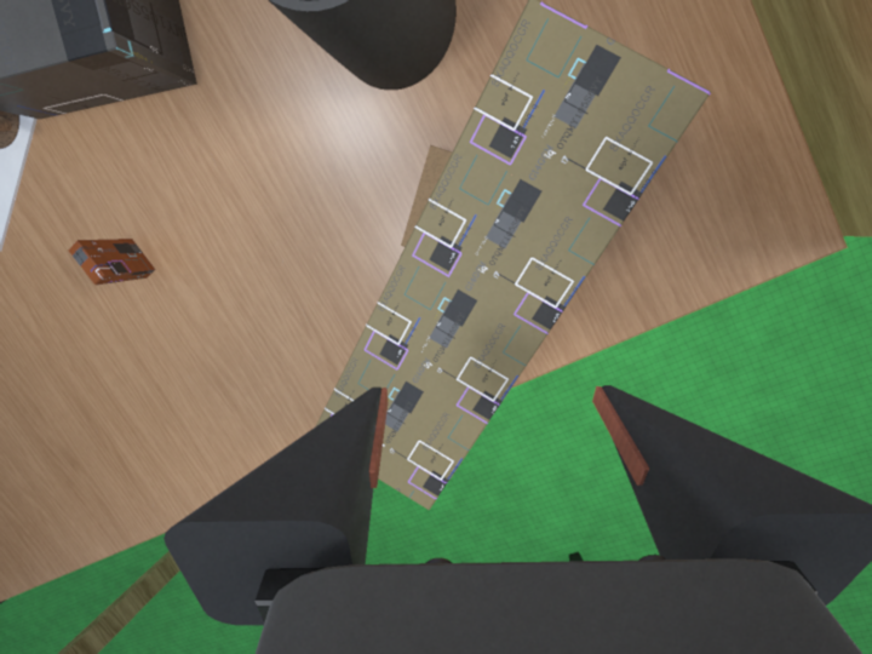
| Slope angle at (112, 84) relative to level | 90° |
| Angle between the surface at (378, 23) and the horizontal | 90° |
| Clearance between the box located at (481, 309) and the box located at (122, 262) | 0.251 m |
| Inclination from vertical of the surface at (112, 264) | 0° |
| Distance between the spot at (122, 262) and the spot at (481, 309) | 0.362 m |
